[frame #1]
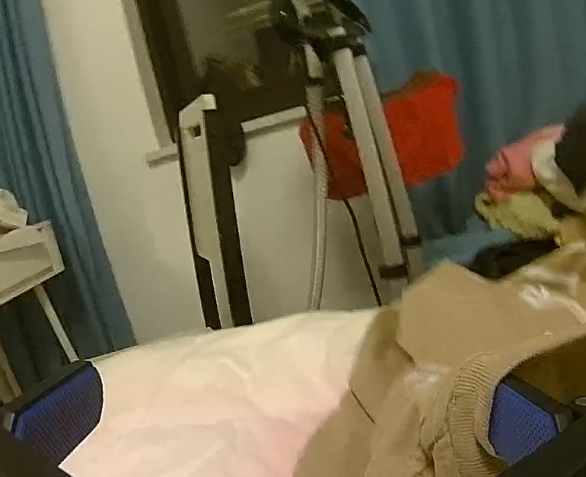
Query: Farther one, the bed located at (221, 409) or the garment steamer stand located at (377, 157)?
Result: the garment steamer stand
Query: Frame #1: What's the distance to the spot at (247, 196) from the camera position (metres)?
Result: 1.63m
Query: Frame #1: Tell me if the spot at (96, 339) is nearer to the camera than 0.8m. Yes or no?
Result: no
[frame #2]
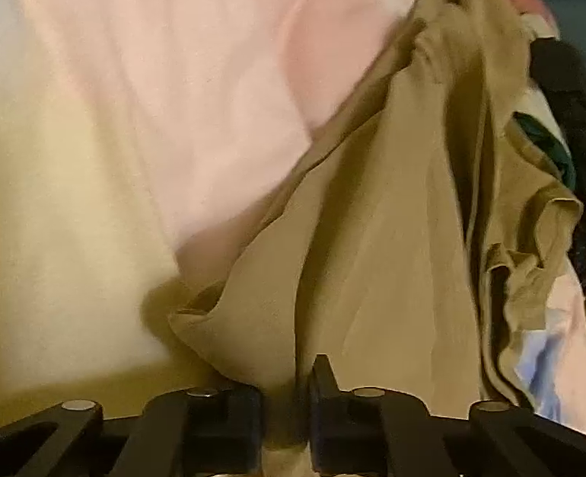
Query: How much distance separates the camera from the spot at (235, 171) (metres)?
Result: 0.19m
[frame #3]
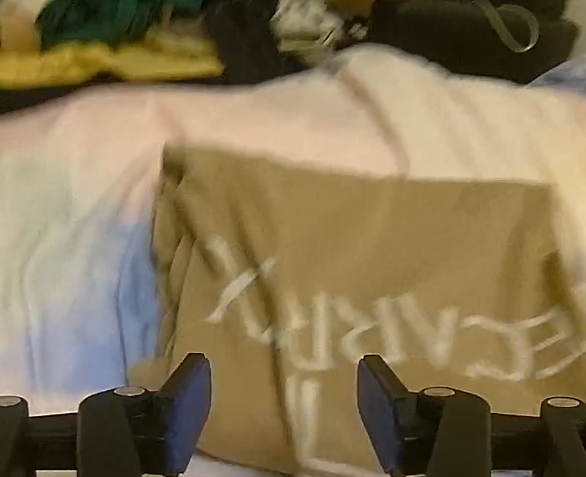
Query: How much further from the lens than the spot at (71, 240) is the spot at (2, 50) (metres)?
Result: 0.52m
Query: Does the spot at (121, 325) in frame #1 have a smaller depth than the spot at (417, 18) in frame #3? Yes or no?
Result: no
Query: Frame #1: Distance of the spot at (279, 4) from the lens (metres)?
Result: 0.90m
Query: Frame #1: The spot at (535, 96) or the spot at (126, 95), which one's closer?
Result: the spot at (535, 96)
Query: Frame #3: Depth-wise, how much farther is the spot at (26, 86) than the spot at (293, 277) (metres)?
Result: 0.52m
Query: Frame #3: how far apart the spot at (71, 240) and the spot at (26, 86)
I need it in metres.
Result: 0.62m
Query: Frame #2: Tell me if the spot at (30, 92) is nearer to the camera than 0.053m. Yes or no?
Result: no
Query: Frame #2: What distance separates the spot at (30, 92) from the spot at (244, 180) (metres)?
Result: 0.08m
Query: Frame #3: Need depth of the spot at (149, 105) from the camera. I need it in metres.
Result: 0.41m
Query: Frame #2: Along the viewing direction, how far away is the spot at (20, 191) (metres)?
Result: 0.12m
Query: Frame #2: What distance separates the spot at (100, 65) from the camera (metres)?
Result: 0.15m
